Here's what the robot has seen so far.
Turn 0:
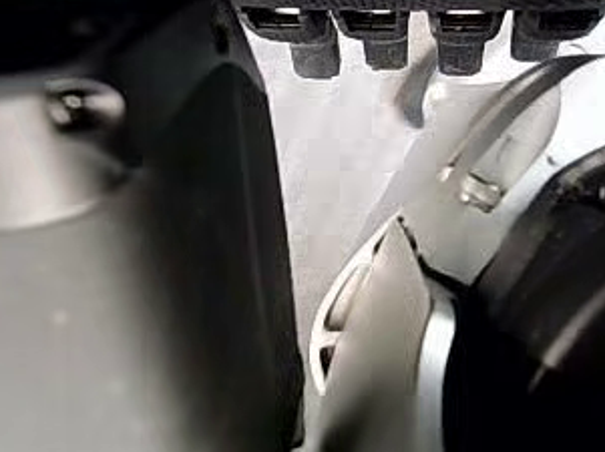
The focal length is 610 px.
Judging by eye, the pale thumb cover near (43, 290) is 4.6 cm from the camera.
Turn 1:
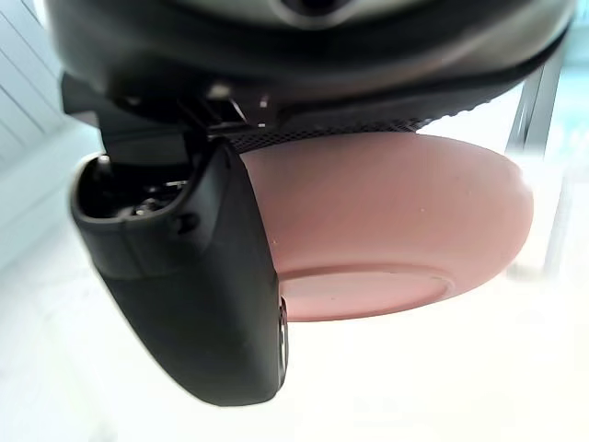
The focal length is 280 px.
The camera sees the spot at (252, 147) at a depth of 8.1 cm.
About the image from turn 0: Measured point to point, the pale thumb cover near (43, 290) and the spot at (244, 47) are 3.4 cm apart.
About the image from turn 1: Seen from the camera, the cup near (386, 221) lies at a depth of 10.4 cm.
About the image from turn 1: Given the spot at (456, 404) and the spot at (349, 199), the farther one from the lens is the spot at (456, 404).
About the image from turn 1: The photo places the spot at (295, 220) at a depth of 9.5 cm.
